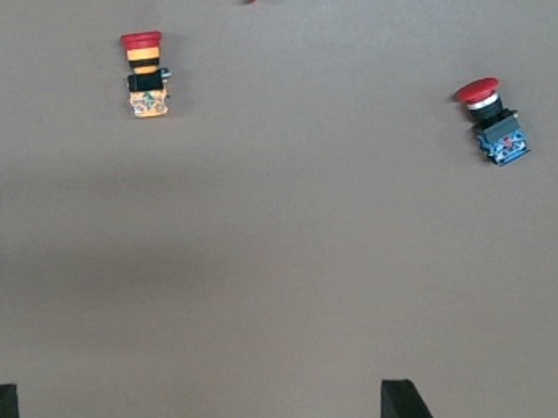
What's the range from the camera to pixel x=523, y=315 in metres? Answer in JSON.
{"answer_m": 0.651}
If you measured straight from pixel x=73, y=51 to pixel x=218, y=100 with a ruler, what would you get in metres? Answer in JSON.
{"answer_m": 0.145}
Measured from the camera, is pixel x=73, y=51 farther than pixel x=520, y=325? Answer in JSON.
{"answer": false}
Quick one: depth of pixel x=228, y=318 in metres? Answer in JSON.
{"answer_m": 0.633}
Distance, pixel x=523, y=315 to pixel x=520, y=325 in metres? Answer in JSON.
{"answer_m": 0.011}
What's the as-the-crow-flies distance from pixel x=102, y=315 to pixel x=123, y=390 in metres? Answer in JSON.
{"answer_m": 0.084}
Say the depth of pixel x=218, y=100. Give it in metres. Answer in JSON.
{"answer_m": 0.585}
